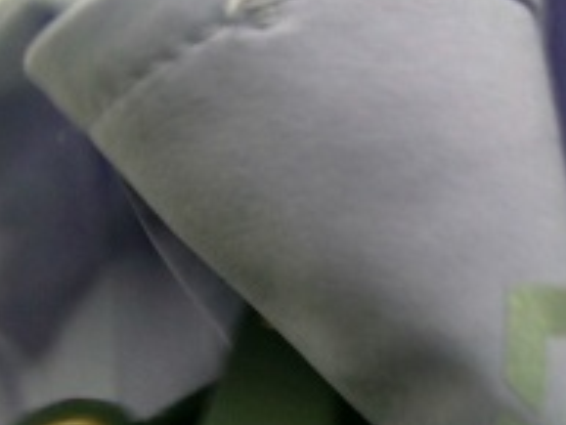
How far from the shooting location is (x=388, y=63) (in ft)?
0.21

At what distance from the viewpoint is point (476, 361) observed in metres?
0.06

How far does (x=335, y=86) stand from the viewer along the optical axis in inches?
2.51

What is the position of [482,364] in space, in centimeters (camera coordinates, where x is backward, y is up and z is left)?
(-5.8, -1.4, -1.9)

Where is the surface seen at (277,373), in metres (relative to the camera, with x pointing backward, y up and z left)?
(-0.072, -0.018, 0.000)

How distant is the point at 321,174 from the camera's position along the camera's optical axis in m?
0.06

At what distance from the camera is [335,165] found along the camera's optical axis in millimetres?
64

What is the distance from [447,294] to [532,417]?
0.54 inches

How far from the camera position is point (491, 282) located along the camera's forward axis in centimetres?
6.0

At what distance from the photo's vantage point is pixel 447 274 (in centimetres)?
6.0

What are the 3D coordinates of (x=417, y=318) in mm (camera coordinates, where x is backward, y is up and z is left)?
(-61, -10, -13)

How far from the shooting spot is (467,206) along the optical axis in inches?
2.40

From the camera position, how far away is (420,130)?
0.06 metres
